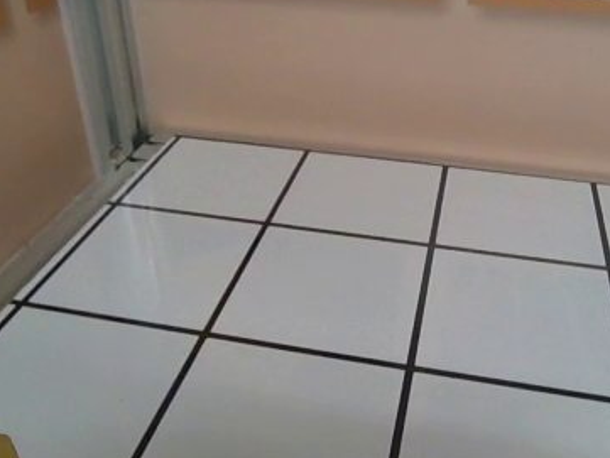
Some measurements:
Checking the surface at (448,330) against the surface at (372,141), the farther from the camera turns out to be the surface at (372,141).
Along the camera's viewing axis, the surface at (553,29) is 44.0 cm out.
Looking through the camera, the surface at (499,426) is about 27.4 cm away.
The 3D distance between the surface at (448,330) and the surface at (372,141) comes to 22.7 cm.
The depth of the surface at (354,68) is 49.3 cm.
The camera sees the surface at (4,278) at a depth of 37.0 cm.
